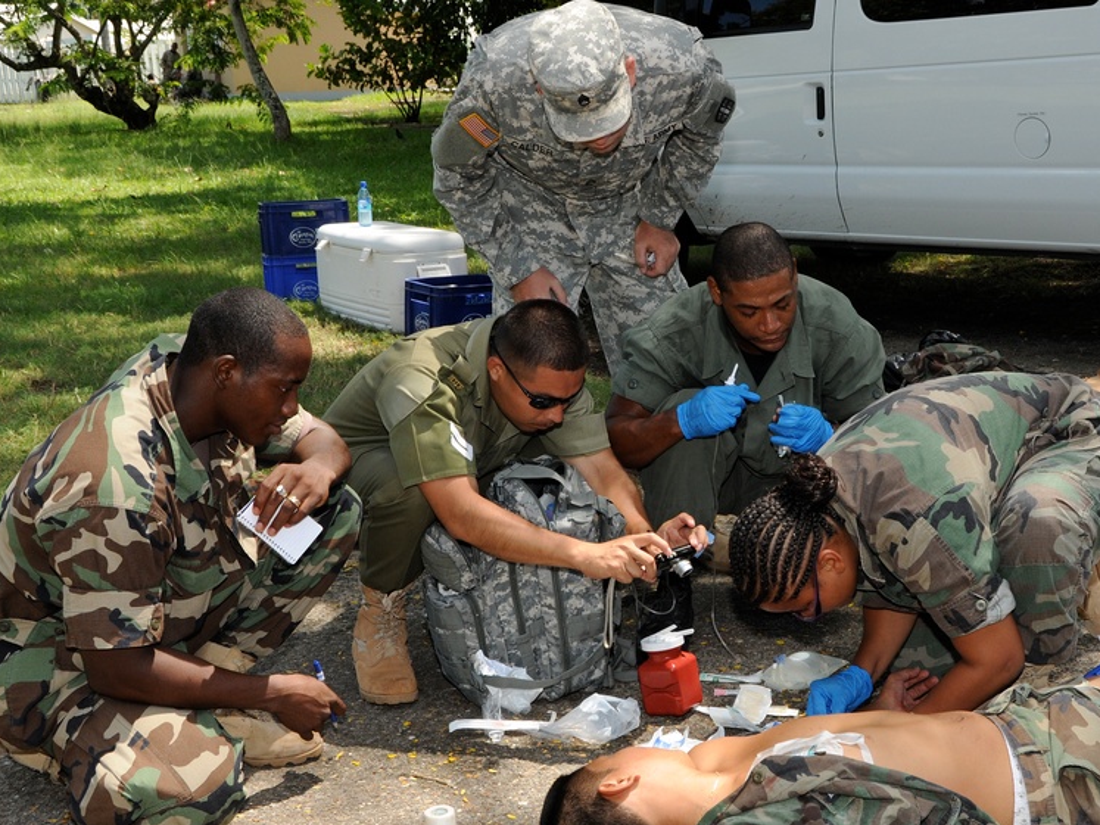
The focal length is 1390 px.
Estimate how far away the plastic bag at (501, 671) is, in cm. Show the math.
Opposite edges: (482, 651), (482, 717)
Real span ≈ 17.0 cm
Apparent span = 717 − 651 = 66 px
Depth = focal length × real span ÷ apparent span = 1390 × 17.0 ÷ 66 = 358.0 cm
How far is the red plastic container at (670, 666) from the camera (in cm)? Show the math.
Opposite edges: (669, 627), (669, 715)
Real span ≈ 22.6 cm
Apparent span = 715 − 627 = 88 px
Depth = focal length × real span ÷ apparent span = 1390 × 22.6 ÷ 88 = 357.0 cm
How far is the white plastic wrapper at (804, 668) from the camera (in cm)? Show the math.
Opposite edges: (761, 679), (846, 661)
Real span ≈ 23.2 cm
Apparent span = √((846 − 761)² + (679 − 661)²) = 87 px
Depth = focal length × real span ÷ apparent span = 1390 × 23.2 ÷ 87 = 370.7 cm
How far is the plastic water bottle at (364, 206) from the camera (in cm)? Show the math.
Opposite edges: (364, 180), (365, 227)
Real span ≈ 24.9 cm
Apparent span = √((365 − 364)² + (227 − 180)²) = 47 px
Depth = focal length × real span ÷ apparent span = 1390 × 24.9 ÷ 47 = 736.4 cm
